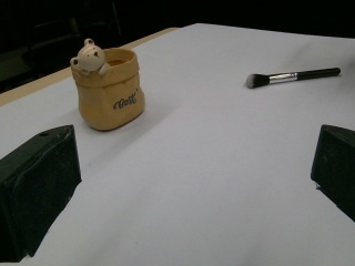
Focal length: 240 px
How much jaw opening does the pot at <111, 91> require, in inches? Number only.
2.9
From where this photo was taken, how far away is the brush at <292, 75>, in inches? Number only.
14.5
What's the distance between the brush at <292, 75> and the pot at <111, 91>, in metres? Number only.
0.272
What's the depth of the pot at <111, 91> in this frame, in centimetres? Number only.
27.2
